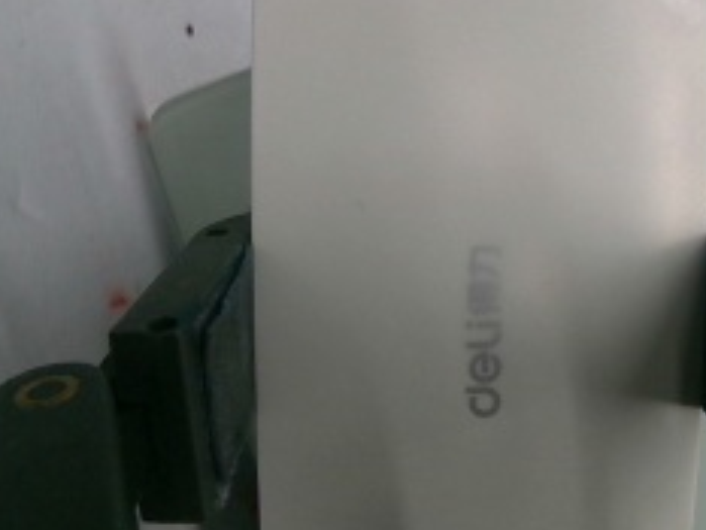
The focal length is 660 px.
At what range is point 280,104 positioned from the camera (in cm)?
8.3

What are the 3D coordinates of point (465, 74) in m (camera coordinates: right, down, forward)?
(0.014, -0.024, 0.080)

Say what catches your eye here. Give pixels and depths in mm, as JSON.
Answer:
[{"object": "eraser", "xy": [480, 243], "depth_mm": 83}]

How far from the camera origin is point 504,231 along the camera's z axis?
0.082 m

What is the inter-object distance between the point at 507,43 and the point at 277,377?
2.03 inches

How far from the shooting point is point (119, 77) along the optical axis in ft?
0.399

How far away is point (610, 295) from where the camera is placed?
0.270ft

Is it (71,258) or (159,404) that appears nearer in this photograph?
(159,404)

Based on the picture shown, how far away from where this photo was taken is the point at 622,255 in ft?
0.268

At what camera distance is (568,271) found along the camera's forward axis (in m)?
0.082

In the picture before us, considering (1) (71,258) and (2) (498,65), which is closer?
(2) (498,65)

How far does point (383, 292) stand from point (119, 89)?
0.222 feet

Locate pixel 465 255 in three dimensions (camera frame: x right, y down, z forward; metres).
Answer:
(0.014, -0.001, 0.083)

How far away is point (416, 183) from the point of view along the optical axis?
82 mm

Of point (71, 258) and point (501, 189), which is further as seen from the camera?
point (71, 258)

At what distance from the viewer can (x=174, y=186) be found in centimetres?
12.2

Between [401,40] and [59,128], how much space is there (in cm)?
6.0
